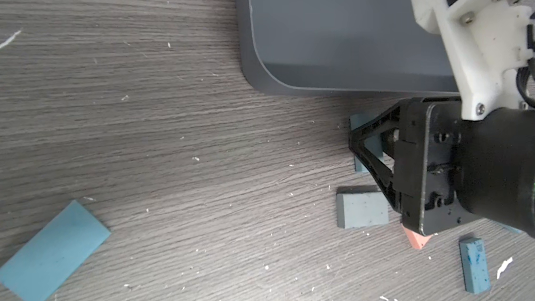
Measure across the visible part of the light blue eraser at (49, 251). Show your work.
Real size ≈ 2.5 cm
Edge pixels: (34, 236), (71, 273)
Size in pixels = √((71 − 34)² + (273 − 236)²) = 52 px
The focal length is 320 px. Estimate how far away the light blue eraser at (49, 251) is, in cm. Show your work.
Distance from the camera = focal length × real size ÷ size in pixels = 320 × 2.5 ÷ 52 = 15.4 cm
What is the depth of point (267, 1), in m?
0.24
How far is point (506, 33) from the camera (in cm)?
16.2
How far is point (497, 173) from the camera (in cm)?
14.6
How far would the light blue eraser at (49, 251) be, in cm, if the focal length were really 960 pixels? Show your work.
Distance from the camera = focal length × real size ÷ size in pixels = 960 × 2.5 ÷ 52 = 46.2 cm
